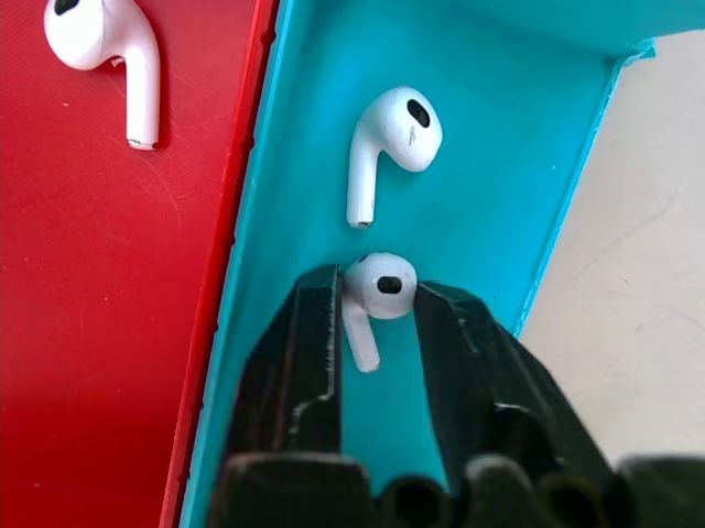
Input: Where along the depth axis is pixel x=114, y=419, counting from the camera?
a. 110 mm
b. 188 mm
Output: a. 110 mm
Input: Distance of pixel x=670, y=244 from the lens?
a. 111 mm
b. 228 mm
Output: a. 111 mm
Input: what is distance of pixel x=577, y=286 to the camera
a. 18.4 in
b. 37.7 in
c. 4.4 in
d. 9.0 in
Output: c. 4.4 in
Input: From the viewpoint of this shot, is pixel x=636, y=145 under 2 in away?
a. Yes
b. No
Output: b. No
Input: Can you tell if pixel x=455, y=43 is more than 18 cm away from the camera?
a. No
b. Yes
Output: a. No
